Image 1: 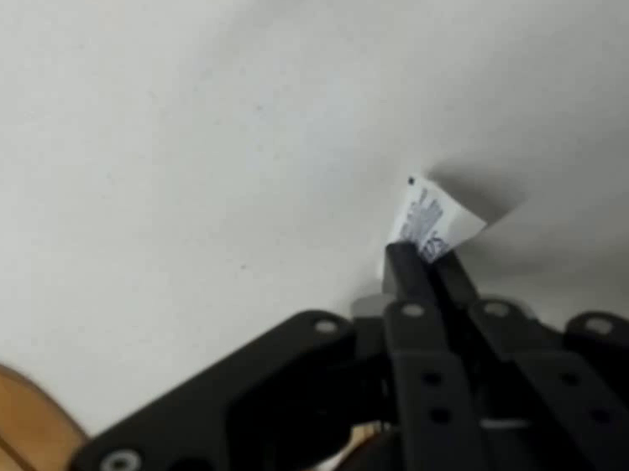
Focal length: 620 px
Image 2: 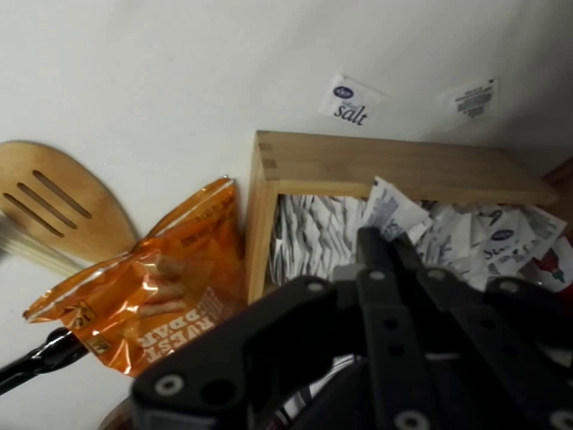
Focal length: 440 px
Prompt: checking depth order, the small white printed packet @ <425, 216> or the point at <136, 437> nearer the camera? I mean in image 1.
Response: the point at <136, 437>

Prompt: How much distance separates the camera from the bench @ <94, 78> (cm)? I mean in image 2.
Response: 23.6 centimeters

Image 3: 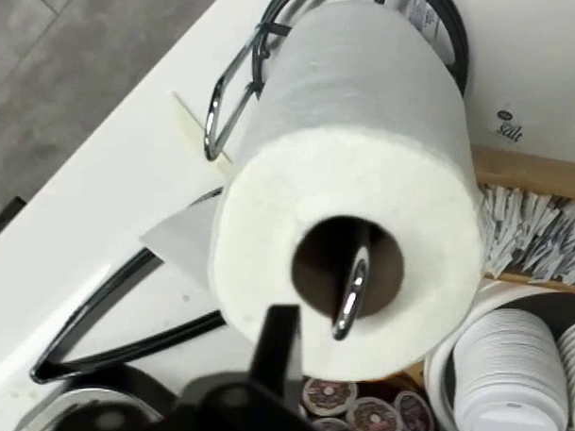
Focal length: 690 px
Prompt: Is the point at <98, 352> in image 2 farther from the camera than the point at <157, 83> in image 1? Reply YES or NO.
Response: YES

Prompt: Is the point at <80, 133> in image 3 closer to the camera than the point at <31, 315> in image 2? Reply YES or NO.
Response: NO

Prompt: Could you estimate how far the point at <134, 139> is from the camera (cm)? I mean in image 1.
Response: 16.2 centimeters

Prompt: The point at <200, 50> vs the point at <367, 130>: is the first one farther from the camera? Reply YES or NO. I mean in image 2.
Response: NO

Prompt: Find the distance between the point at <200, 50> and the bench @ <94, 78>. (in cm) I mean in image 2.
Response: 5.8 centimeters

